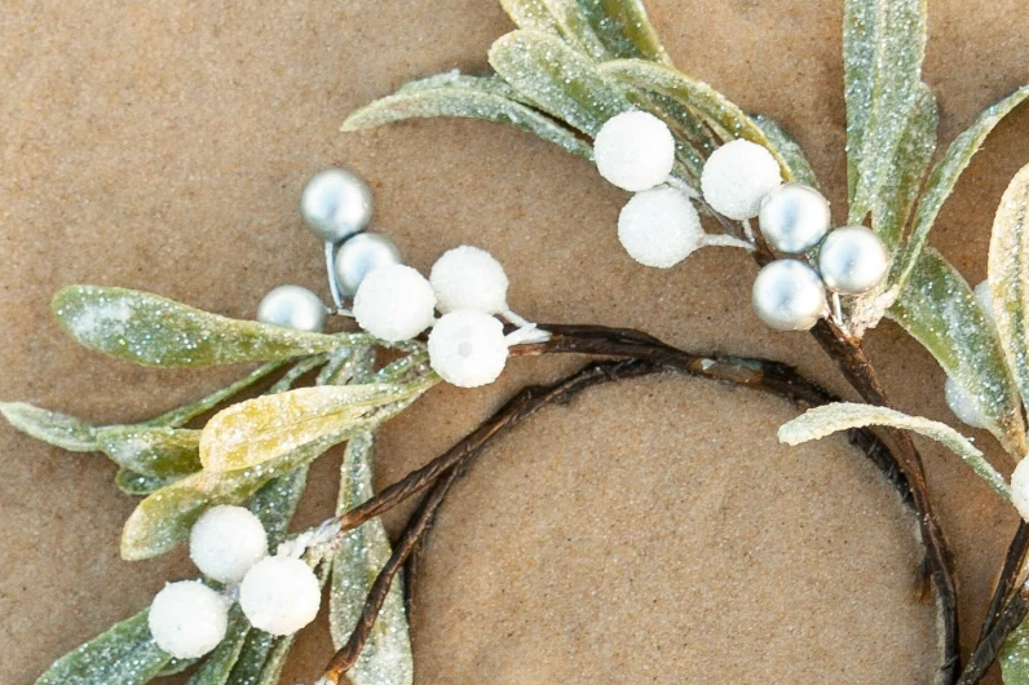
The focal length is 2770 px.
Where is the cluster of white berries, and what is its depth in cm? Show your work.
Pixel: (742, 200)
Opposite edges: (591, 142), (870, 288)
Apparent span = sqrt((870 - 591)^2 + (288 - 142)^2) = 315 px
Physical span ≈ 5.1 cm
Distance from the camera = focal length * physical span / apparent span = 2770 * 5.1 / 315 = 44.8 cm
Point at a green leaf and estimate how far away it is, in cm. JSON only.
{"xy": [886, 84], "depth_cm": 45.4}
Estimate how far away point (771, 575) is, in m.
0.471
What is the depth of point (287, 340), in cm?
45.3
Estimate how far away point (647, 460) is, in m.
0.471
